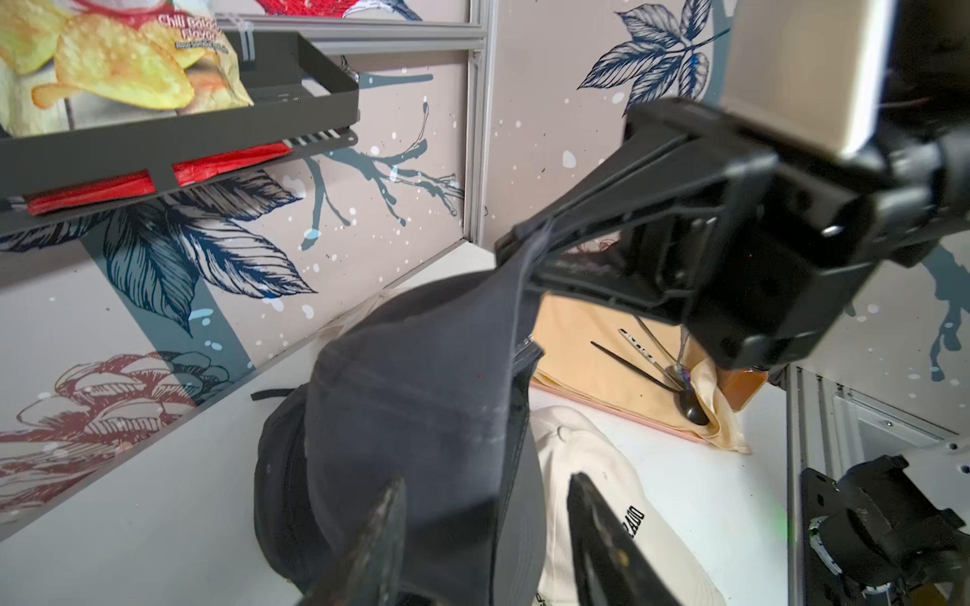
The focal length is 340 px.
The axial distance from the jaws to the black cap near (279,471) is 15.6 centimeters.
Horizontally, the black cap near (279,471) is offset from the gripper to the left.
